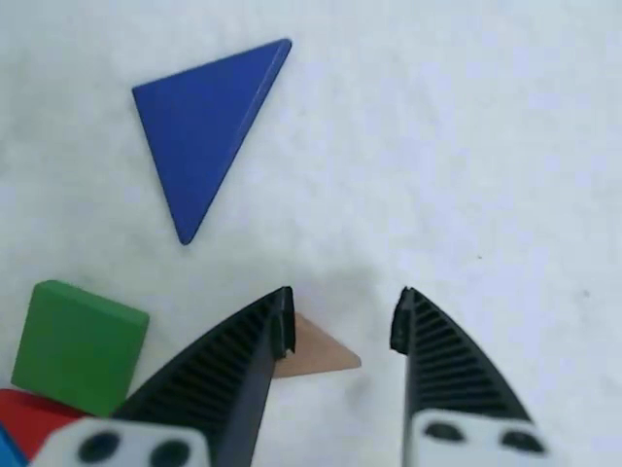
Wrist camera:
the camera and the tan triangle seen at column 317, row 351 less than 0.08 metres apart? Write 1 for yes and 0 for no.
0
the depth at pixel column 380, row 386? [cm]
Roughly 13.9 centimetres
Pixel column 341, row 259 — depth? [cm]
Roughly 13.4 centimetres
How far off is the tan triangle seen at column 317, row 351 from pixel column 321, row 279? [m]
Roughly 0.023 metres
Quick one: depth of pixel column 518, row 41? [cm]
Roughly 12.2 centimetres
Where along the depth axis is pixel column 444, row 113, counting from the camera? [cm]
Roughly 12.6 centimetres
